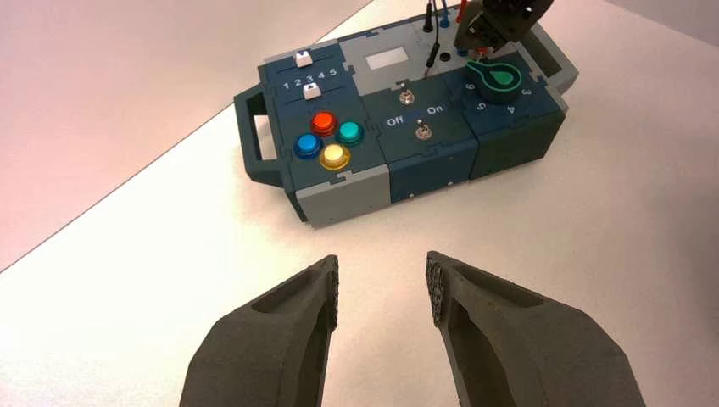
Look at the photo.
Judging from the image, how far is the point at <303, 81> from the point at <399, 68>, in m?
0.118 m.
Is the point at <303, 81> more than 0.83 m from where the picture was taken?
No.
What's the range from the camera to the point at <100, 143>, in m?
0.454 m.
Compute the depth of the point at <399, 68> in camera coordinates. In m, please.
0.444 m.
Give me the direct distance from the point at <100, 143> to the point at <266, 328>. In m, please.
0.491 m.
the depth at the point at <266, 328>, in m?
0.081 m.
